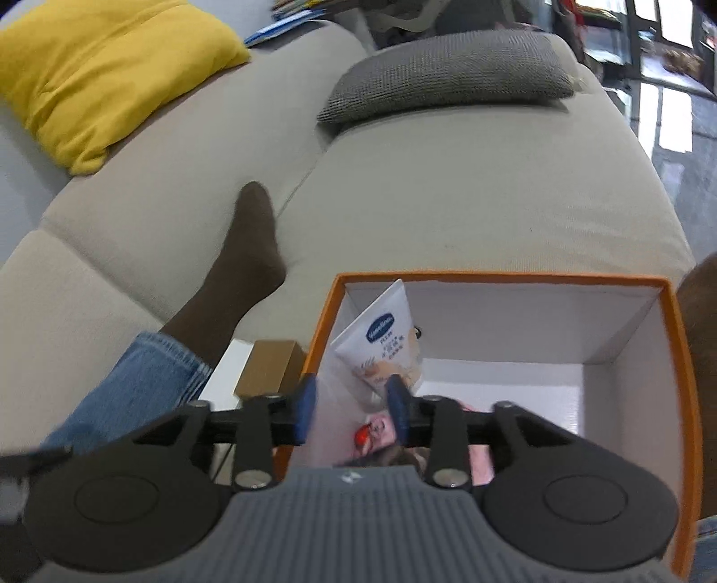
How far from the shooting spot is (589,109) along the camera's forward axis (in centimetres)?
41.9

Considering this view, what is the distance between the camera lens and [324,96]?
0.660 metres

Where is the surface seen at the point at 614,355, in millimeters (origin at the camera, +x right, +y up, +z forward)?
(202, -39, 197)

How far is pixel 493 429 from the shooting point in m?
0.077

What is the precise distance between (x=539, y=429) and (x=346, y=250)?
0.348 meters

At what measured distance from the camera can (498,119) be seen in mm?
468

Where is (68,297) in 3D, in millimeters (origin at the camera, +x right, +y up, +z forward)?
(-364, 11, 319)

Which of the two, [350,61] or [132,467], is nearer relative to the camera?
[132,467]

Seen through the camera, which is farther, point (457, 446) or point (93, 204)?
point (93, 204)

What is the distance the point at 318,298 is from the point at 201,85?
473 millimetres

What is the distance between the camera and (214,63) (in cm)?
46.8

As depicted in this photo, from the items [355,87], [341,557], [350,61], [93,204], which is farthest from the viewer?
[350,61]

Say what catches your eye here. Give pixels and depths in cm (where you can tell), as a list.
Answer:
- orange box [684, 404]
- white tube [386, 343]: 19.9 cm

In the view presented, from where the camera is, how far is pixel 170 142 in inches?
16.84

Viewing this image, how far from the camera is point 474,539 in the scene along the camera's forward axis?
0.041m

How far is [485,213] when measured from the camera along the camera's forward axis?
354 millimetres

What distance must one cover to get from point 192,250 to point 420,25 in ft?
3.719

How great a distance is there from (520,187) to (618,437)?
0.306 m
